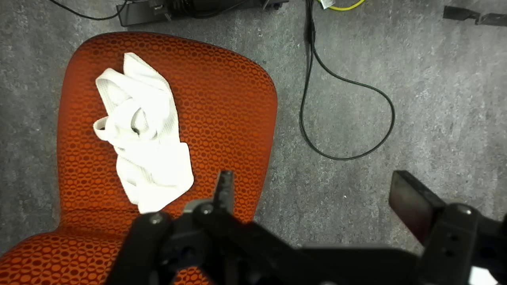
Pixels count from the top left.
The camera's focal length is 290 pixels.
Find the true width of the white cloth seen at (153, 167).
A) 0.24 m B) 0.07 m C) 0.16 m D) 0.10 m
C)
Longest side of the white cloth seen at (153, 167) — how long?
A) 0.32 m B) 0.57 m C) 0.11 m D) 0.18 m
A)
